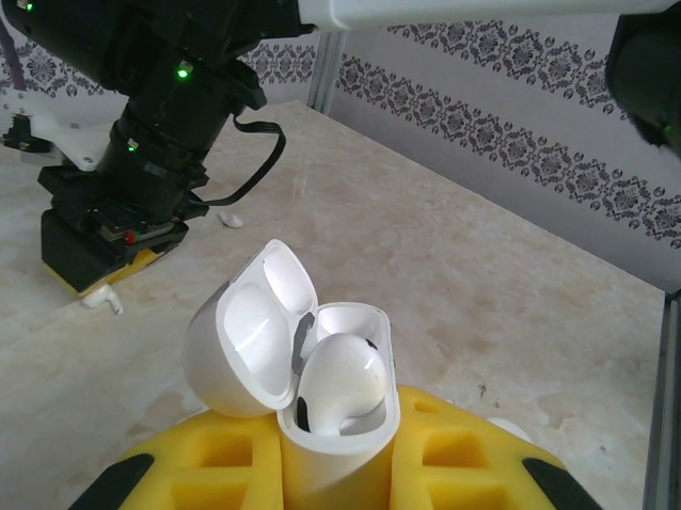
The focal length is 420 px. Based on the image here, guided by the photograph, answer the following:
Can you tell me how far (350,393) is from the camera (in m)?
0.070

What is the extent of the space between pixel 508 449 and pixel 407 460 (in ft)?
0.052

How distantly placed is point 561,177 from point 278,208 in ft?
1.551

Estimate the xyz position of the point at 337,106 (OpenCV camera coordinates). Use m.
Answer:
(-0.006, -0.317, 0.894)

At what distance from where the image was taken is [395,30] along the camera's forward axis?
0.768 meters

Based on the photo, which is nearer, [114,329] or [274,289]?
[274,289]

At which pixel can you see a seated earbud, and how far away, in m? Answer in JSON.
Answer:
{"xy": [341, 384], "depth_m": 0.070}

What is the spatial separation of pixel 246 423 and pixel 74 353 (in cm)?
27.4

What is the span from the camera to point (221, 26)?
20.0cm

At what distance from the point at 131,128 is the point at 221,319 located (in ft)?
0.755

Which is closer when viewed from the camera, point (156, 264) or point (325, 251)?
point (156, 264)

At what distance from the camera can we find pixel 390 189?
626mm

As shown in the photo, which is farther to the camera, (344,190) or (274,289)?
(344,190)

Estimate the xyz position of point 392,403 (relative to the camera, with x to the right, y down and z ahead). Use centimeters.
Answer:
(0.9, 2.6, 7.3)

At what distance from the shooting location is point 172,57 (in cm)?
23.1

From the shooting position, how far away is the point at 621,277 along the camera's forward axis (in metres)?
0.584

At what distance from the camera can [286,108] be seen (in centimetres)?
80.4

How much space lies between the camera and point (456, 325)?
1.347 feet
